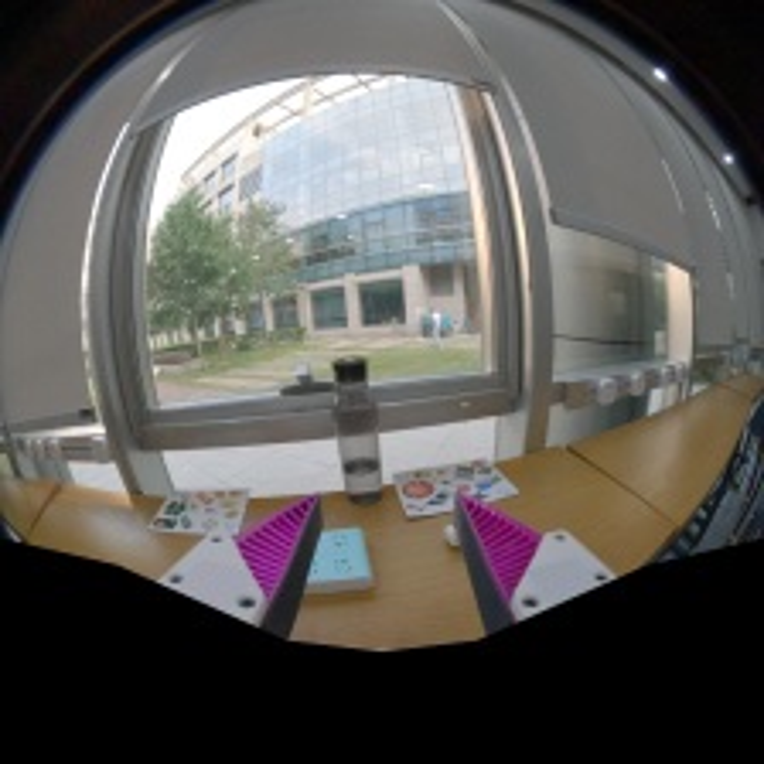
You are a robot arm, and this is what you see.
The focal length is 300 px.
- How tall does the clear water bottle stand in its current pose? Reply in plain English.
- Its top is 24.8 centimeters up.
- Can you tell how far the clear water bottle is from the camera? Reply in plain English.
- The depth is 45.6 centimeters.
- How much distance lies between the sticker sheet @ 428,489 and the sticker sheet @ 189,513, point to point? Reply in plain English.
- Best guess: 47.4 centimeters.
